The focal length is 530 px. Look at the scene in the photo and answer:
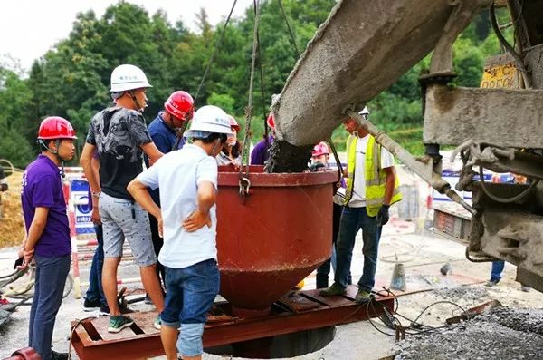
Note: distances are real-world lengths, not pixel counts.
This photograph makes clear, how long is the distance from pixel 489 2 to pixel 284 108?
5.23 feet

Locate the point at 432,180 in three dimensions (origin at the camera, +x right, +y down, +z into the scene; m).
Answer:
(0.89, 0.01, 2.91)

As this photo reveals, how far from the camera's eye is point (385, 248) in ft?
31.0

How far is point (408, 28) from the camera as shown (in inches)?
112

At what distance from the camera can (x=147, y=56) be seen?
4072cm

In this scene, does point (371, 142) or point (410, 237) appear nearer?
point (371, 142)

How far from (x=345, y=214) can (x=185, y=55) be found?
41.0 m

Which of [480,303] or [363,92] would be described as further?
[480,303]

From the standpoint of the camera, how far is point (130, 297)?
19.1 ft

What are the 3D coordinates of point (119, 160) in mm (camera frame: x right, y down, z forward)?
(-1167, -146, 4043)

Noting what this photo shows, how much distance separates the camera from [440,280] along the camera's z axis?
7250mm

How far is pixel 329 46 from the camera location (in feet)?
10.7

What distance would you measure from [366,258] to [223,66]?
3754 centimetres

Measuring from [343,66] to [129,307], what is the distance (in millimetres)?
3563

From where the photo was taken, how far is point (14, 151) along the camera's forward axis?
32062mm

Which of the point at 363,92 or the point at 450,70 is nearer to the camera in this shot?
the point at 450,70

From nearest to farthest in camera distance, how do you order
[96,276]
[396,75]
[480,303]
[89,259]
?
[396,75] → [96,276] → [480,303] → [89,259]

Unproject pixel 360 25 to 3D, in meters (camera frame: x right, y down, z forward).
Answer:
(0.51, -0.87, 2.98)

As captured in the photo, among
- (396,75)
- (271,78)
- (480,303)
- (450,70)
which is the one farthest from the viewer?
(271,78)

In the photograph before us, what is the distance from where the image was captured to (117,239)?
13.5 feet

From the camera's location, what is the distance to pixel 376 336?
190 inches

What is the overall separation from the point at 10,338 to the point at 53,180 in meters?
1.84

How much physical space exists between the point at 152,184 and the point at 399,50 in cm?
176
